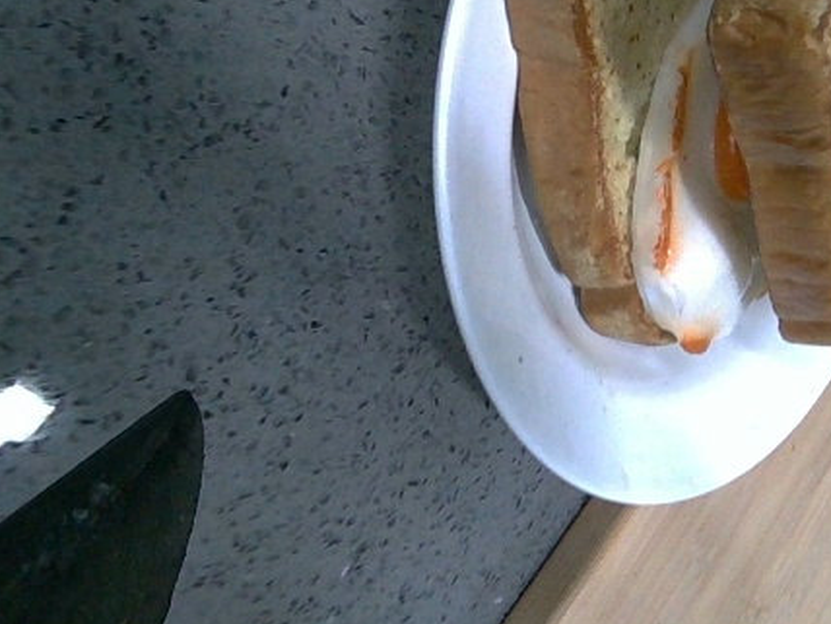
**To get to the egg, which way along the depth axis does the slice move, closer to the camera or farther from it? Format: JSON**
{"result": "farther"}

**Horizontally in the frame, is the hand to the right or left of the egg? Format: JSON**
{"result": "left"}

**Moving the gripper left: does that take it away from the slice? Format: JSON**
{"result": true}

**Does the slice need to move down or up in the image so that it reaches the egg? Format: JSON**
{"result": "down"}

